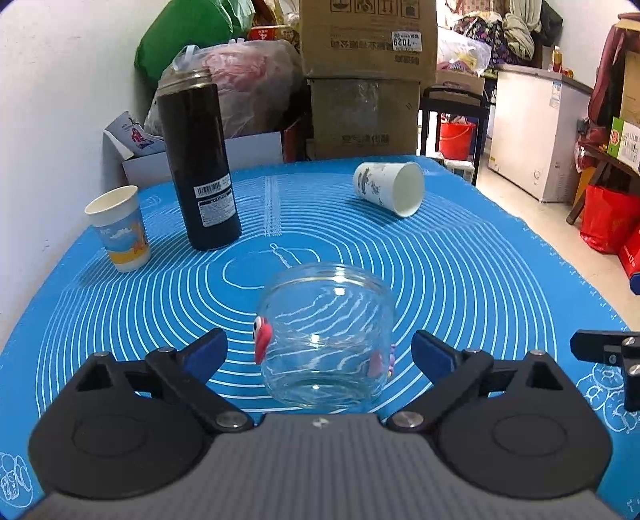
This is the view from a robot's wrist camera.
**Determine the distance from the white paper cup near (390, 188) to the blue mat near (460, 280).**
Around 14.0 centimeters.

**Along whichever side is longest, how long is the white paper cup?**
Around 9.6 centimeters.

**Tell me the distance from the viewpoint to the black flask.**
Around 27.9 centimeters.

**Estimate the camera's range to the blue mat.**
Around 26.6 centimeters.

